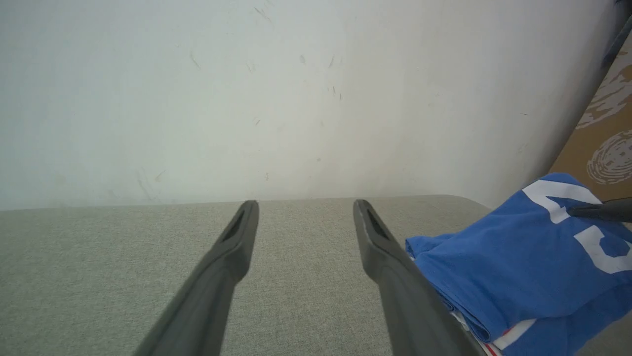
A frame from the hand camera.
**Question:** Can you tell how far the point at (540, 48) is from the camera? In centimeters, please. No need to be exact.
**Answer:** I'd say 66 centimetres.

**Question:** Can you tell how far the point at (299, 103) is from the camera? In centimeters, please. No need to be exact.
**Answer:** I'd say 53 centimetres.

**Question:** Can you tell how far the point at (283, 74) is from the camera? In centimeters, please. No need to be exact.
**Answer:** I'd say 49 centimetres.

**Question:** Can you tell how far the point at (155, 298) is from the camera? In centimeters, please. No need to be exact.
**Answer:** I'd say 24 centimetres.

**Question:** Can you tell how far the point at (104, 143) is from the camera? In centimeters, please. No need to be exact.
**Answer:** I'd say 45 centimetres.

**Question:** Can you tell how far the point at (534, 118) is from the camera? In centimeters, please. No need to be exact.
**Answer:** I'd say 78 centimetres.

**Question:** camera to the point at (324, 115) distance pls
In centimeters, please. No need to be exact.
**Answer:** 56 centimetres, roughly.

